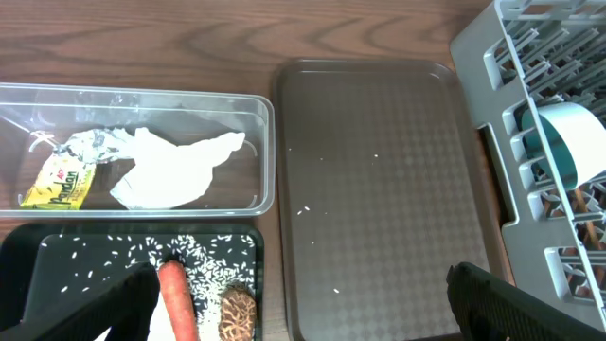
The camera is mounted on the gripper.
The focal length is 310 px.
Query: Which way is the black tray near (49, 251), left or right of the gripper jaws?
Result: left
Query: Are my finger tips less than 20 centimetres off from the carrot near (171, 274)?
Result: no
Query: Report fingertip-to-yellow packet range. Measure in cm. No need to be exact. Write numbers in words.
Result: thirty-five centimetres
Query: Determine the axial distance between the fingertips and the black tray near (49, 251). Measure in cm. No need to be exact. Write numbers in words.
Result: twenty centimetres
